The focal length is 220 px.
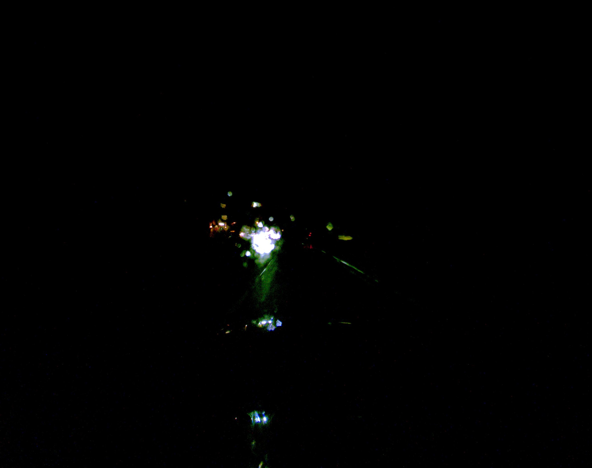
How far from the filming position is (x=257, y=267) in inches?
404

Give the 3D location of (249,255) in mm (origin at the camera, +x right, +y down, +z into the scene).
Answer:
(-3840, 1705, 16771)

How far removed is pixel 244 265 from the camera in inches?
439

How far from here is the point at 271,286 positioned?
22.8 feet

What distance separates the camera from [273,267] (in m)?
10.6

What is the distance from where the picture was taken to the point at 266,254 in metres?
17.4

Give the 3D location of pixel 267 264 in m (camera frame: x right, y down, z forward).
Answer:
(-1.66, 1.62, 11.38)

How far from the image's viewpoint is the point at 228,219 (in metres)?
69.1

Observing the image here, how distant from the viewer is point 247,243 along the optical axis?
107ft

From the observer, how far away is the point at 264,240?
60.3 metres

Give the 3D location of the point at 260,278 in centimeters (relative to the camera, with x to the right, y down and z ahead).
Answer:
(-137, 158, 774)

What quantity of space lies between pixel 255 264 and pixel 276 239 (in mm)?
66028

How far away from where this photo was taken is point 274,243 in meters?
77.0

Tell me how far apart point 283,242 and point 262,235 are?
17697 mm
